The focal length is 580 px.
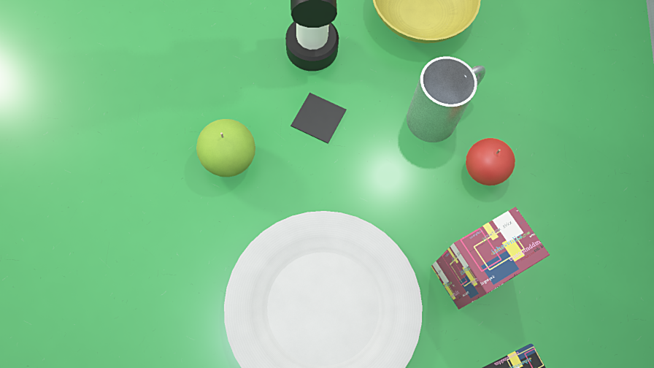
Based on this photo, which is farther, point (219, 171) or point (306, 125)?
point (306, 125)

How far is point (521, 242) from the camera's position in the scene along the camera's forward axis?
0.62m

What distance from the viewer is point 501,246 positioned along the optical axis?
0.62m

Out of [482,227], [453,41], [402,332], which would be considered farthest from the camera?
[453,41]

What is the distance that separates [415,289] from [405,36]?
345mm

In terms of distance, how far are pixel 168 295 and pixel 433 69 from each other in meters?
0.43

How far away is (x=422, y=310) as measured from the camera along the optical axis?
2.352ft

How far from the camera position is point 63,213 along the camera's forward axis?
2.438 ft

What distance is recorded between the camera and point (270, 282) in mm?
717

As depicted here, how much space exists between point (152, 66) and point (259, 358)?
0.43 meters

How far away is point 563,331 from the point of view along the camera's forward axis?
71.4 cm

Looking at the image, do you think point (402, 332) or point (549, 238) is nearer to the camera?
point (402, 332)

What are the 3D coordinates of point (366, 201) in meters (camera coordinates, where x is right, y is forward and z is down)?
(0.051, 0.762, 0.023)

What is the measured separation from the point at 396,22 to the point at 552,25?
234mm

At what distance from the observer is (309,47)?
0.79 m

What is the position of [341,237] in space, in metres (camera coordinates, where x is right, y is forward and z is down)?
(0.018, 0.734, 0.068)

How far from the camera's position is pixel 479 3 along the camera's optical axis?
821 mm
